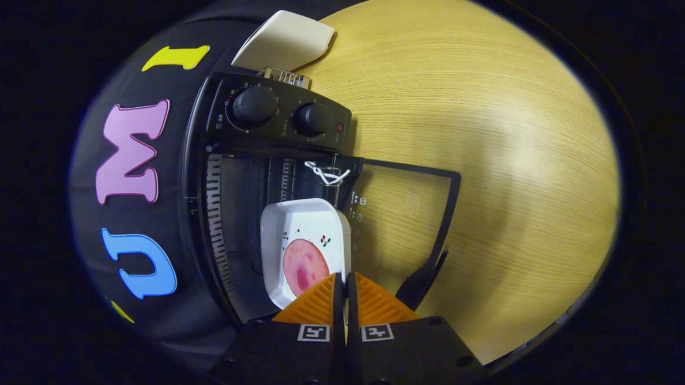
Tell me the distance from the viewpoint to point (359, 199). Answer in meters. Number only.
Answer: 0.254
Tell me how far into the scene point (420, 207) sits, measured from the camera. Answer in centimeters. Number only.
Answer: 20.0
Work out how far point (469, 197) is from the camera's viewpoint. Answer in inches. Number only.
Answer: 6.4
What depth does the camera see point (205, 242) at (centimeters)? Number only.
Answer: 12.8
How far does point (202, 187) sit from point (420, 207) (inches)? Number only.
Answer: 8.6
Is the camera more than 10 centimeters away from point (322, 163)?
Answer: Yes.
